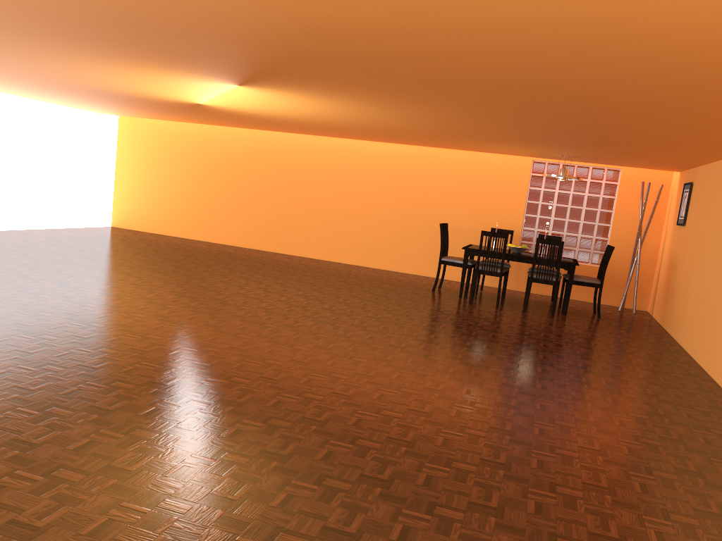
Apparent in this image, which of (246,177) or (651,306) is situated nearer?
(651,306)

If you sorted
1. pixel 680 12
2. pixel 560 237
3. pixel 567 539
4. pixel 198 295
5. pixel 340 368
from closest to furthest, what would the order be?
pixel 680 12, pixel 567 539, pixel 340 368, pixel 198 295, pixel 560 237

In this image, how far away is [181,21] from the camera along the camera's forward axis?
8.91 ft

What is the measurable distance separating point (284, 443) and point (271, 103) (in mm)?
3537

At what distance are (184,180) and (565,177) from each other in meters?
5.65

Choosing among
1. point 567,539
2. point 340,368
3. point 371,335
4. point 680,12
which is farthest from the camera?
point 371,335

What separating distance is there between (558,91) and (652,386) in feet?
7.29

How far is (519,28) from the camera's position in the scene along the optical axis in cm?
219

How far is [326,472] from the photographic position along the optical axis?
2.41 metres

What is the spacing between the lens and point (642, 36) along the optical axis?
2115 millimetres

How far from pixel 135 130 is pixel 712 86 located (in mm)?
8732

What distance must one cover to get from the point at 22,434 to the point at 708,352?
4756 millimetres

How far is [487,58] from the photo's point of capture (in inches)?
107

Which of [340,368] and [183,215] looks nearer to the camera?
[340,368]

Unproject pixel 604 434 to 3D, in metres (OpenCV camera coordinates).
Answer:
(1.25, 0.84, 3.20)

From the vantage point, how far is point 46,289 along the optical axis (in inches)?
196

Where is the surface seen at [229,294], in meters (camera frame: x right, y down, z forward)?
(-1.19, 0.22, 5.65)

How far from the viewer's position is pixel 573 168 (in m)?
7.95

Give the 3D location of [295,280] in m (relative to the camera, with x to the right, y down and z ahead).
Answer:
(-0.73, 0.11, 6.93)

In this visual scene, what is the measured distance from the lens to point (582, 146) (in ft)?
18.9

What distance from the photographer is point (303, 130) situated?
785 centimetres

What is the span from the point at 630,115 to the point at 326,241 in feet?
18.6

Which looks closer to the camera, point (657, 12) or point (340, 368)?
point (657, 12)
